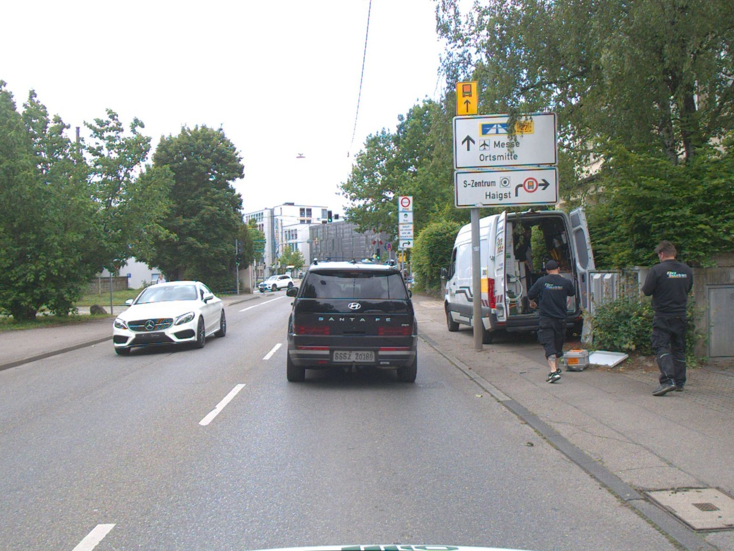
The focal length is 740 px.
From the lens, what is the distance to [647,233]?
39.8 feet

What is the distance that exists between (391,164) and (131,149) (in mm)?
28307

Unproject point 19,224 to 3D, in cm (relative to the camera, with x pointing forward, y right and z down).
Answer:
(2324, -1094, -152)

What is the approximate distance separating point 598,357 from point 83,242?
61.9 feet

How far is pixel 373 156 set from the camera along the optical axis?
175 ft

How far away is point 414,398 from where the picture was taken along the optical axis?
948cm

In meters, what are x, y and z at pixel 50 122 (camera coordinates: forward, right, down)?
(24.03, -10.32, -4.74)

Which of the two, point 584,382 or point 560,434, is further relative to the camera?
point 584,382

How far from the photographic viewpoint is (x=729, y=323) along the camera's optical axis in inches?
445

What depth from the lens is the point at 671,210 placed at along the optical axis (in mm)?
11454

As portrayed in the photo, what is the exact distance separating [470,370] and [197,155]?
4151cm

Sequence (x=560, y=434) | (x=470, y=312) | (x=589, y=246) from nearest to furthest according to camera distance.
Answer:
(x=560, y=434) → (x=589, y=246) → (x=470, y=312)

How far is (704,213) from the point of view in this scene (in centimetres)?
1164

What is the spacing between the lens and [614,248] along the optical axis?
13.2 meters

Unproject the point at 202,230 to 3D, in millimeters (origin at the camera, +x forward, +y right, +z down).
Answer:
(49390, -10972, -2874)

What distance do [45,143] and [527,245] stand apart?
16851mm

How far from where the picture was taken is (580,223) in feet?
47.1

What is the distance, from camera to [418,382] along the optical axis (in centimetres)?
1069

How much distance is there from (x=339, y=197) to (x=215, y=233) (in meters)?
9.59

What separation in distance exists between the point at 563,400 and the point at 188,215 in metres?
46.4

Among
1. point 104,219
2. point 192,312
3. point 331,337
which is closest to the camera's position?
point 331,337

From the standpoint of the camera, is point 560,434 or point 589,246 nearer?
point 560,434

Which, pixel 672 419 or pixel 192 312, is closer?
pixel 672 419
